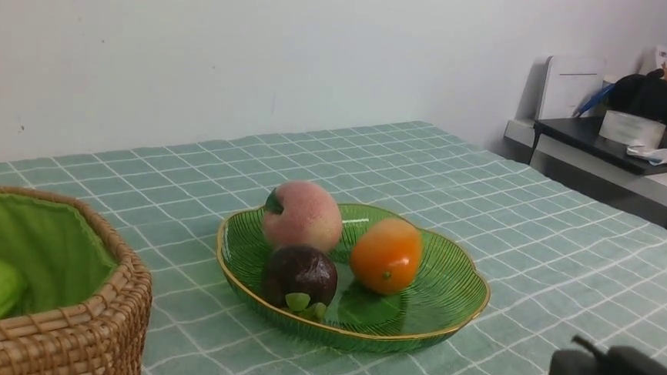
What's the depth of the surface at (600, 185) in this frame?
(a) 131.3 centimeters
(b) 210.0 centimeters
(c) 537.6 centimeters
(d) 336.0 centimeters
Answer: a
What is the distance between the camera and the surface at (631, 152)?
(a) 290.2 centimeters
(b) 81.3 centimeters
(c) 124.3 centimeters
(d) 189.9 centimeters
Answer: c
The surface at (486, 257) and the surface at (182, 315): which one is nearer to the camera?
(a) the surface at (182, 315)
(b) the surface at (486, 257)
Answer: a
